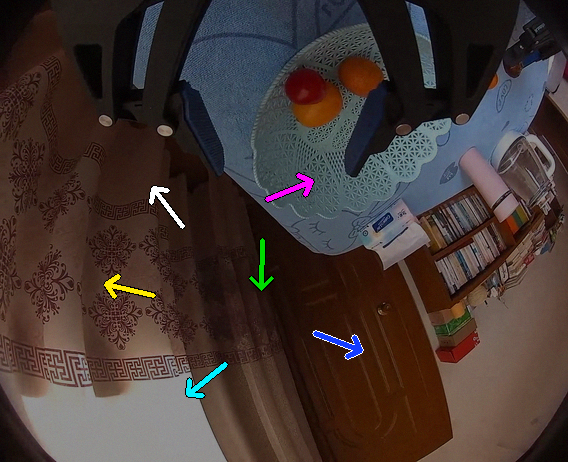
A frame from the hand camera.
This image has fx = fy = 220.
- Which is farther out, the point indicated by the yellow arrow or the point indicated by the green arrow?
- the point indicated by the green arrow
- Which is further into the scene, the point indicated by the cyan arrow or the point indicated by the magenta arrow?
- the point indicated by the cyan arrow
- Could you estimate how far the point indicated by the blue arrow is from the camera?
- 39.3 in
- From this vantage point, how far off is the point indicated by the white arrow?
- 21.0 in
